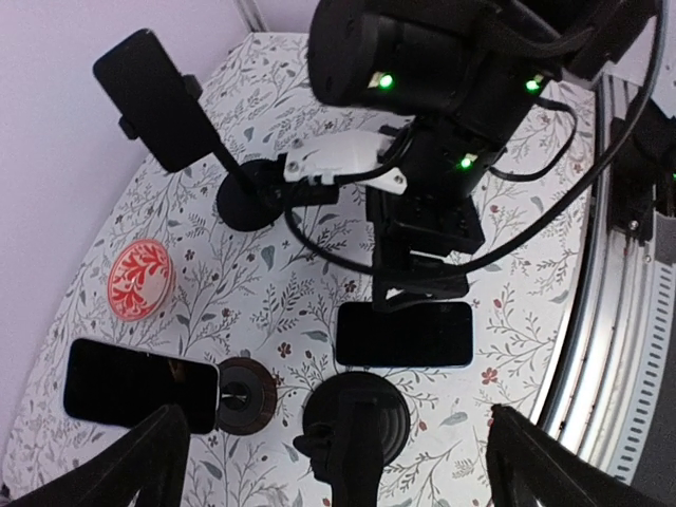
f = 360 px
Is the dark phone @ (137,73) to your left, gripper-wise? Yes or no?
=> yes
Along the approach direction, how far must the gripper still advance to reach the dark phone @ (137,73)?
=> 24.7 centimetres
